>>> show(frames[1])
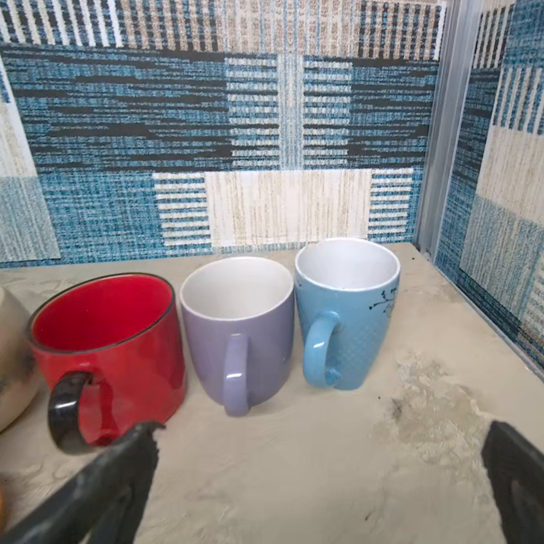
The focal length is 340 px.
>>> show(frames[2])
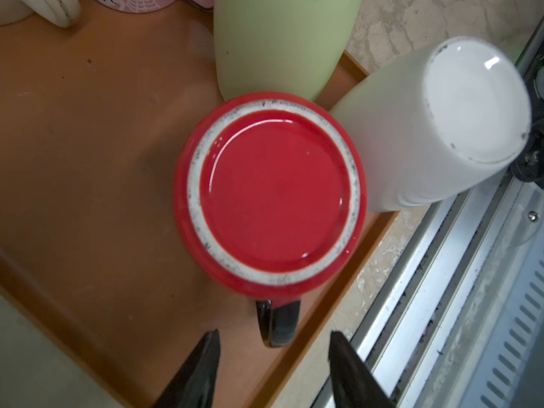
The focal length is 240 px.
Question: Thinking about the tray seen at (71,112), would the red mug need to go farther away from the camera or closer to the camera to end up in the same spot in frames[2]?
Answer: Farther.

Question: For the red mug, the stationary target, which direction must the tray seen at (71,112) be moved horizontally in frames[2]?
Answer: Right.

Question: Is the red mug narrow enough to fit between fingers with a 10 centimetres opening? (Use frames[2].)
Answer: Yes.

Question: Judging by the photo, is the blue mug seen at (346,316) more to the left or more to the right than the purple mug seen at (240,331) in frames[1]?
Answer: Right.

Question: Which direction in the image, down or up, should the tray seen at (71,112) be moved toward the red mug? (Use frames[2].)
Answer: Down.

